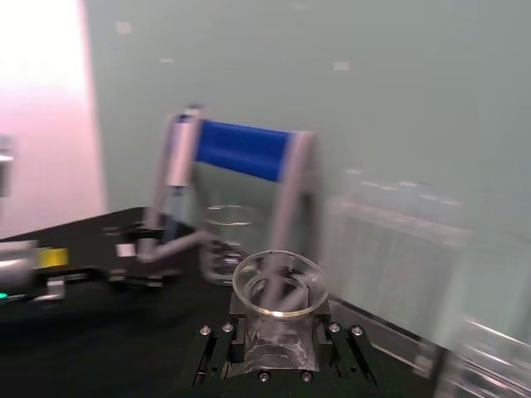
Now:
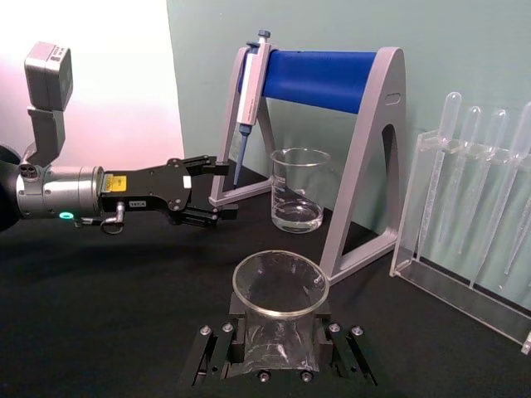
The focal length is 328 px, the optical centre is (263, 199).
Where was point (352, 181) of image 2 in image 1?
[280, 242]
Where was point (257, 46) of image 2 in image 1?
[190, 117]
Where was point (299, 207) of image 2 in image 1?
[231, 262]
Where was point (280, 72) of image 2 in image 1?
[211, 141]
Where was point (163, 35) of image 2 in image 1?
[85, 86]
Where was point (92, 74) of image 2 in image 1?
[1, 122]
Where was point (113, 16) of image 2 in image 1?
[29, 65]
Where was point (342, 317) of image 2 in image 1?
hidden
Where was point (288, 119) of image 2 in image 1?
[216, 177]
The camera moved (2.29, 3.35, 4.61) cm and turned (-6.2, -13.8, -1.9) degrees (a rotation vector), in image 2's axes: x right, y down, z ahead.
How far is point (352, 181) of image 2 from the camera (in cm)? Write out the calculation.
Same point in image 1: (280, 242)
Lens distortion: small
Without the rotation = (280, 242) rotated by (6.2, 13.8, 1.9) degrees = (360, 209)
Shift in y = 209 - 181 = 28 px
Pixels from centre = 209 - 199 = 10 px
Depth = (focal length * move down - pixels from centre * move ahead) / shift = (328 * 3.35 - 10 * 4.61) / 28 = (1098.8 - 46.1) / 28 = 1052.7 / 28 = 37.6 cm
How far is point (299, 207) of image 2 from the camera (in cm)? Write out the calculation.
Same point in image 1: (231, 262)
Lens distortion: small
Without the rotation = (231, 262) rotated by (6.2, 13.8, 1.9) degrees = (309, 226)
Shift in y = 226 - 207 = 19 px
Pixels from centre = 226 - 199 = 27 px
Depth = (focal length * move down - pixels from centre * move ahead) / shift = (328 * 3.35 - 27 * 4.61) / 19 = (1098.8 - 124.47) / 19 = 974.33 / 19 = 51.3 cm
